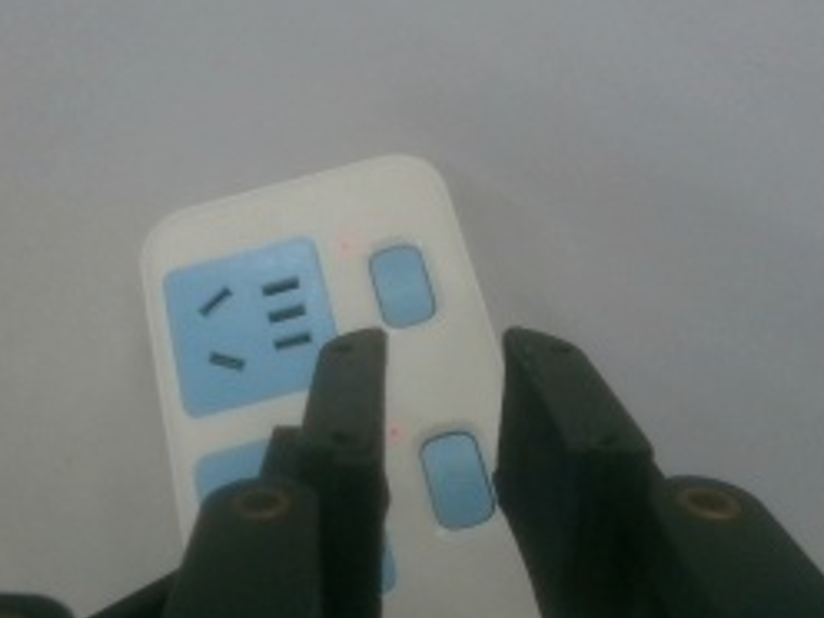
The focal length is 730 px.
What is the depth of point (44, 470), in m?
0.177
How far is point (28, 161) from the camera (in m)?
0.205
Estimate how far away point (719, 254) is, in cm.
18.2
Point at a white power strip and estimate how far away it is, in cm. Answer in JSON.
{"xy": [320, 257], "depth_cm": 15.7}
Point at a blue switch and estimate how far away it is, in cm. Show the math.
Location: (400, 264)
Opposite edges: (393, 246), (412, 324)
Size in pixels = √((412 − 393)² + (324 − 246)²) = 80 px
True size ≈ 1.8 cm
Depth = focal length × true size ÷ size in pixels = 730 × 1.8 ÷ 80 = 16.4 cm
